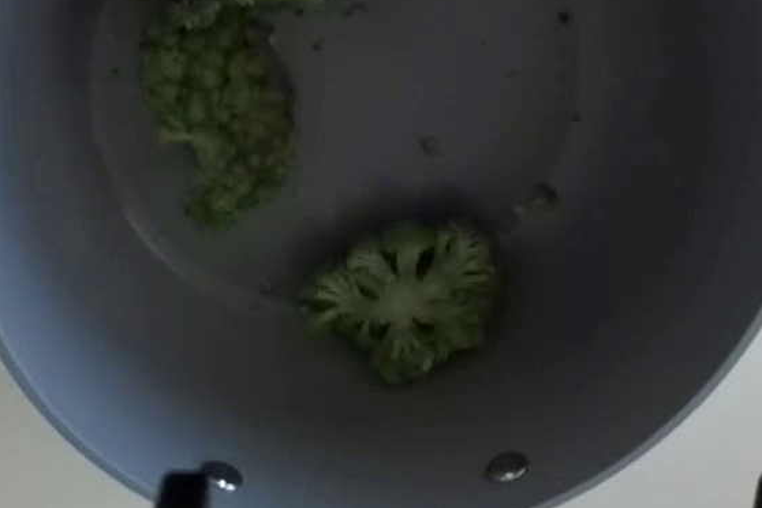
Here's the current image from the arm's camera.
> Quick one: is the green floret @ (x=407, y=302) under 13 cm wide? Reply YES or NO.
YES
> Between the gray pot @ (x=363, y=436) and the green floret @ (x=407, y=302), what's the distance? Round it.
approximately 5 cm
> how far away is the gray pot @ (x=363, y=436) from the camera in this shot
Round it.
approximately 32 cm
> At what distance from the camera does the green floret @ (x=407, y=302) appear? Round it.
approximately 33 cm
